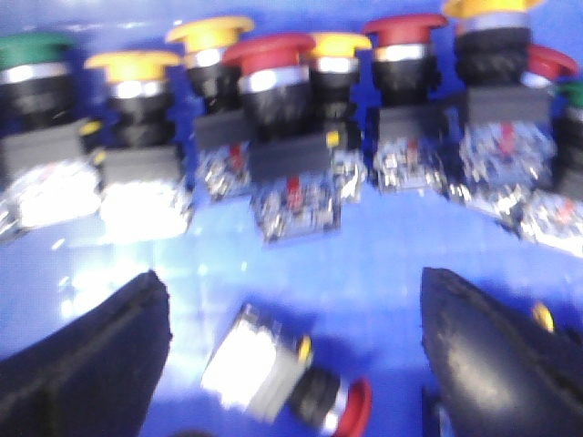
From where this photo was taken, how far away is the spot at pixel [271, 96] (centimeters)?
Estimated at 17.2 cm.
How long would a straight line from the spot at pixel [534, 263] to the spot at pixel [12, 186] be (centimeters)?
My estimate is 26.1 cm.
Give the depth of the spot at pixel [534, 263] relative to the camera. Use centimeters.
Around 24.5 cm.
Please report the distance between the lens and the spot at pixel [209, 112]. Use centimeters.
The camera is 20.0 cm from the spot at pixel [209, 112].
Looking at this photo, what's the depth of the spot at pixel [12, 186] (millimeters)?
Roughly 195 mm from the viewpoint.
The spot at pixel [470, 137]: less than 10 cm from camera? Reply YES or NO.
NO
